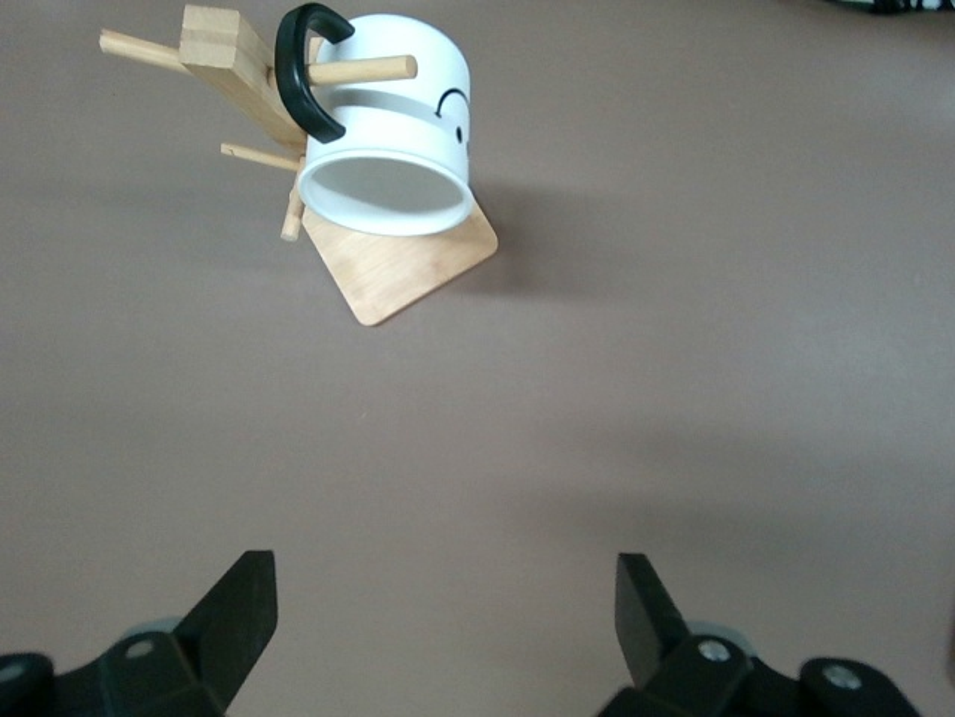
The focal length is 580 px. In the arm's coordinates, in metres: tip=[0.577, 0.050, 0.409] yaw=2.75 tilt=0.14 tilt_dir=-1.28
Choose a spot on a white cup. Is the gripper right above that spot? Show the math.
White cup: pixel (390, 178)
Spot straight below the gripper: (509, 435)
Offset right in the image ≈ -0.048 m
Offset up in the image ≈ 0.165 m
Image right, in the arm's axes = (cos(yaw), sin(yaw)) = (cos(2.75), sin(2.75)) = (-0.924, 0.382)
Image up, in the arm's axes = (-sin(yaw), cos(yaw)) = (-0.382, -0.924)
Move = offset right * image right + offset up * image up = -0.048 * (-0.924, 0.382) + 0.165 * (-0.382, -0.924) = (-0.019, -0.171) m
New position = tip + move = (0.577, 0.050) + (-0.019, -0.171) = (0.558, -0.121) m
Length of the move = sqrt((-0.019)^2 + (-0.171)^2) = 0.172 m
Lined up (within 0.02 m)? 0.172 >= 0.02, so no
